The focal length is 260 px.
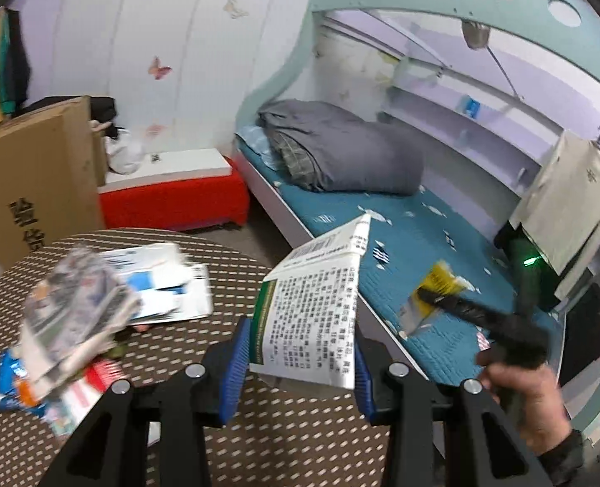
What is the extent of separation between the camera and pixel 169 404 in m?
0.053

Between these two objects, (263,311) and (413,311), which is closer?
(263,311)

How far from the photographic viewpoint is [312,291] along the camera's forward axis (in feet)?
0.331

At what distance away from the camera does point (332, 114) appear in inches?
54.61

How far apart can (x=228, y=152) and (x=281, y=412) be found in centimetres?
155.2

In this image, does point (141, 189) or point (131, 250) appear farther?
point (141, 189)

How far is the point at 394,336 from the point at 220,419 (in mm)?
692

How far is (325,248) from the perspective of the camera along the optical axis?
4.51 inches

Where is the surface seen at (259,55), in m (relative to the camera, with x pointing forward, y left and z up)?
(1.160, 0.220, 1.072)

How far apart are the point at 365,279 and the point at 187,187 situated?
2.981 feet

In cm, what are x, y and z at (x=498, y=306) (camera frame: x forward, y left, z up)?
(83.2, -85.3, -25.7)

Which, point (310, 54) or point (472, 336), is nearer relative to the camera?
point (472, 336)

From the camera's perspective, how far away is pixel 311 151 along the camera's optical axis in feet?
3.461

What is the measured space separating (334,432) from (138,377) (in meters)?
0.183

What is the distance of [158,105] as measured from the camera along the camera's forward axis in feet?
3.523

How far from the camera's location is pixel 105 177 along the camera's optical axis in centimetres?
91.4

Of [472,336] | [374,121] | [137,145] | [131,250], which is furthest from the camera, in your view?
[374,121]

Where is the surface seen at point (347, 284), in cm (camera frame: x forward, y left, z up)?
(9.3, -1.7, -1.5)

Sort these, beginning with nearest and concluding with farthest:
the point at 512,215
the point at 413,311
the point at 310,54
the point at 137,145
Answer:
1. the point at 413,311
2. the point at 512,215
3. the point at 137,145
4. the point at 310,54

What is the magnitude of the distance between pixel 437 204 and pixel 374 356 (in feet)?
5.587

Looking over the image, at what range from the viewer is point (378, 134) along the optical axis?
1.242 metres

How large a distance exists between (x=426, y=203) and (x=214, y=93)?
1.417 meters

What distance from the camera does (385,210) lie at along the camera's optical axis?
120.8 centimetres
